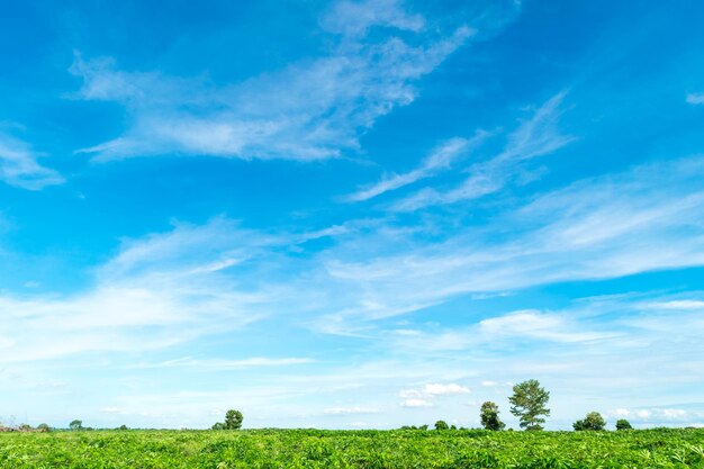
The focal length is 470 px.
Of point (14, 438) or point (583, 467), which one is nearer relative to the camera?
point (583, 467)

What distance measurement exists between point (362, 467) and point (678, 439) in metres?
21.0

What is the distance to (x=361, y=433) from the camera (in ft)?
121

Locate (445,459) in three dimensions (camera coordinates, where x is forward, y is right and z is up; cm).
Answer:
(2091, 415, -993)

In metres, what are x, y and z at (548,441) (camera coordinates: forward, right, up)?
(29.88, 12.38, -13.06)

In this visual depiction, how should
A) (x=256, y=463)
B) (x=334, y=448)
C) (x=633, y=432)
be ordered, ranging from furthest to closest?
1. (x=633, y=432)
2. (x=334, y=448)
3. (x=256, y=463)

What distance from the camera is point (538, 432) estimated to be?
128 ft

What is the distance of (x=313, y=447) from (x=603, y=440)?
63.0 ft

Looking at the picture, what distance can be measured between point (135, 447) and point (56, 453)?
190 inches

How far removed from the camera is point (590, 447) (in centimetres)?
2592

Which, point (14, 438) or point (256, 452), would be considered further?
point (14, 438)

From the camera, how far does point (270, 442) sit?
29.6m

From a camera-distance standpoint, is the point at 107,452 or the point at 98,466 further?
the point at 107,452

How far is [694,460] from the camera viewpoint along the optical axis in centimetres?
1628

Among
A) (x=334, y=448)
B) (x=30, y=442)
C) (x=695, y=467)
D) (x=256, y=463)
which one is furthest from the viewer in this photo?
(x=30, y=442)

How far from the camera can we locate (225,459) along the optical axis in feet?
74.7

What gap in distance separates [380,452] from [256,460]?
5.99 m

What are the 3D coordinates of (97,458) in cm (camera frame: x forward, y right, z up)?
(2395, -1289, -1132)

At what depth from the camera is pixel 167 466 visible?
72.0ft

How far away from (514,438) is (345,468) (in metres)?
16.4

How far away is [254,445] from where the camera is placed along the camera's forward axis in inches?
1094

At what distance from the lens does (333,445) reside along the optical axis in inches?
1029

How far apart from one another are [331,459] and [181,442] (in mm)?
13998
